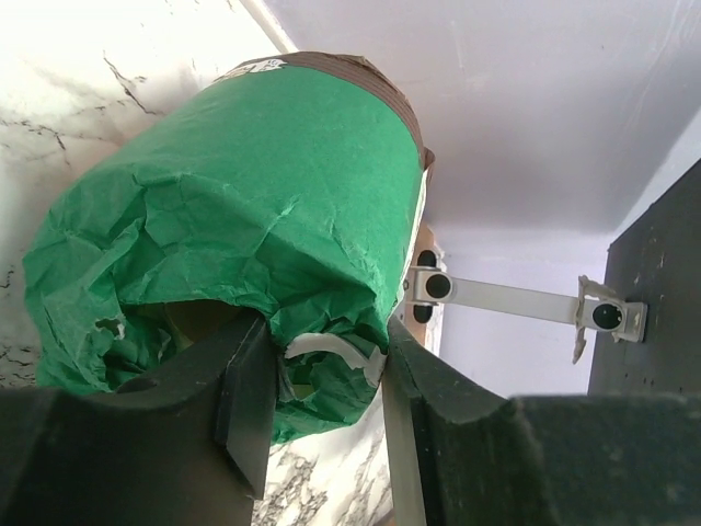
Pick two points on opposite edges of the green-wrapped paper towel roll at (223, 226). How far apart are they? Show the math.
Real size ≈ 9.8 cm
Edge pixels: (69, 189), (405, 270)
Size in the image = sqrt((405 - 69)^2 + (270 - 189)^2) = 346 px
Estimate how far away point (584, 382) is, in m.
0.845
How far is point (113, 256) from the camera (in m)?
0.104
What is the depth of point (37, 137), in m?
0.143
